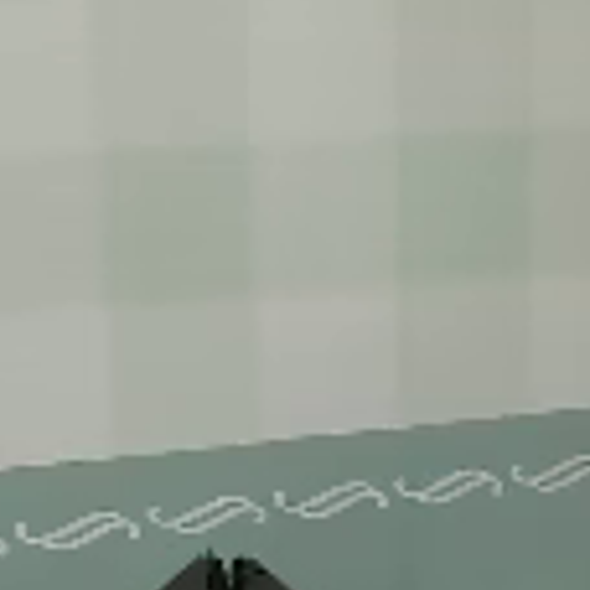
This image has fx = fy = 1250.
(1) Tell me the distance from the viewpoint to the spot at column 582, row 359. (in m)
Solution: 0.354 m
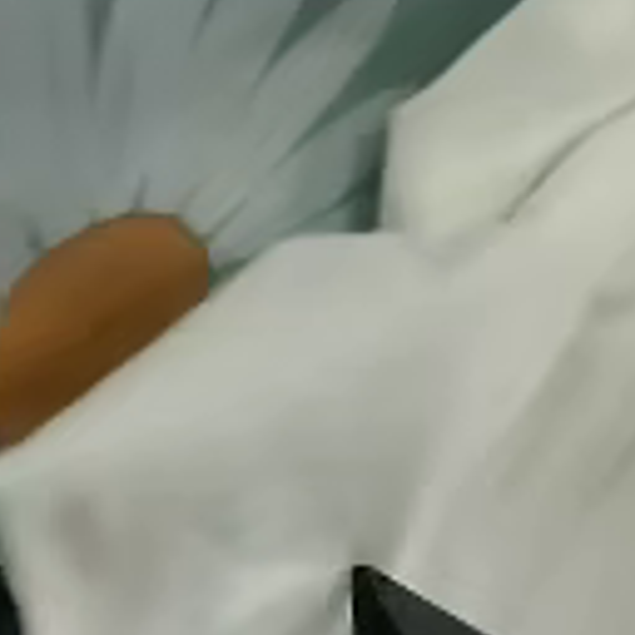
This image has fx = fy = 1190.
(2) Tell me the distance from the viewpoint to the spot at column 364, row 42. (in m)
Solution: 0.175 m
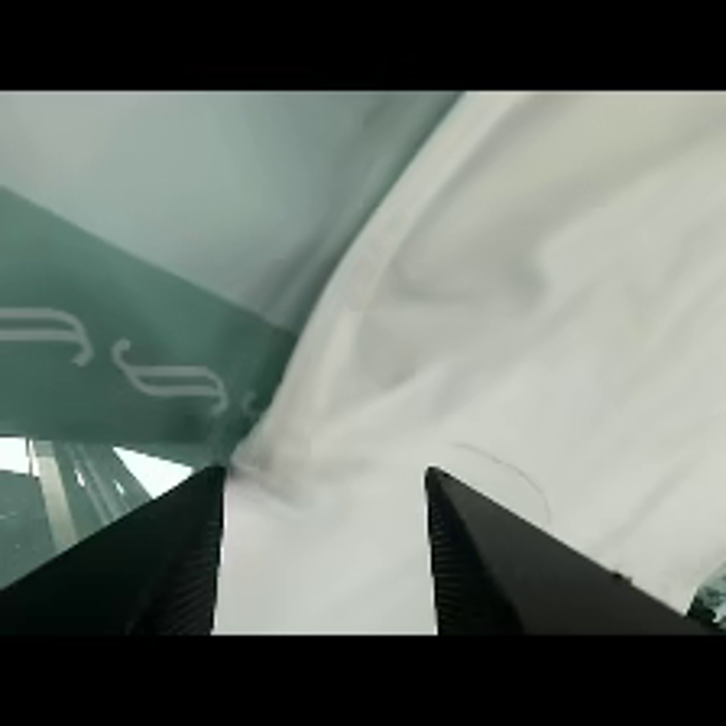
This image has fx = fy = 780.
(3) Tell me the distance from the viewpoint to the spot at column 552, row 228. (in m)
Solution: 0.195 m
